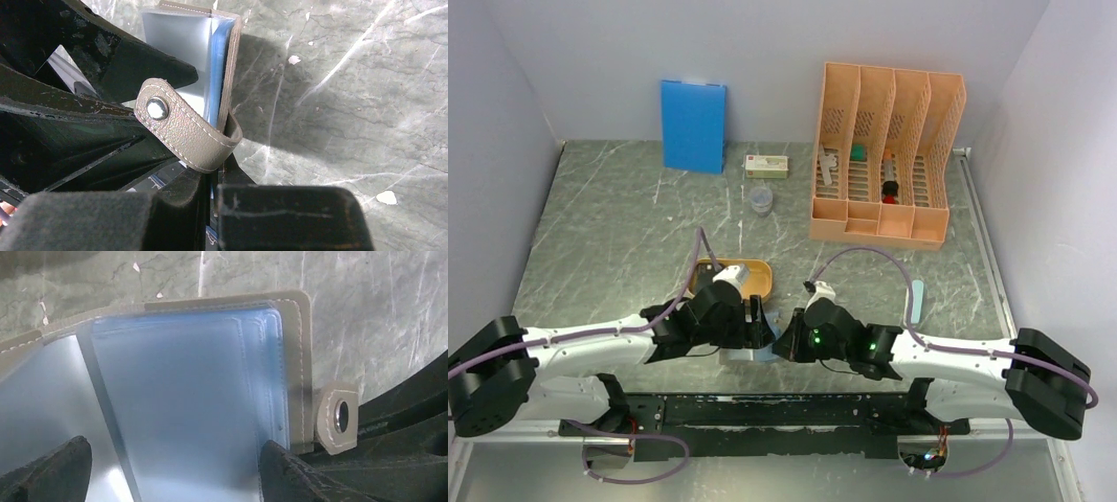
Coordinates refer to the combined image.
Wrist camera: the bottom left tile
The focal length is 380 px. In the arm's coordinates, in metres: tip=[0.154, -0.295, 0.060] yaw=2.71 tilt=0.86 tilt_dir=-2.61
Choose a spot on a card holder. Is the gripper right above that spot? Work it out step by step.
Card holder: pixel (169, 407)
Where the gripper would land: (173, 444)
Gap right in the image ≈ -0.003 m
Gap up in the image ≈ 0.015 m
Image right, in the arm's axes = (cos(yaw), sin(yaw)) = (cos(2.71), sin(2.71)) = (-0.908, 0.418)
Image up, in the arm's axes = (-sin(yaw), cos(yaw)) = (-0.418, -0.908)
Move = gap right · image right + gap up · image up = -0.003 · (-0.908, 0.418) + 0.015 · (-0.418, -0.908) = (-0.004, -0.015) m
Goal = tip + move = (0.154, -0.295) + (-0.004, -0.015) = (0.150, -0.310) m
Length of the move = √((-0.004)² + (-0.015)²) = 0.016 m
Lined up (within 0.02 m)? 0.016 < 0.02, so yes
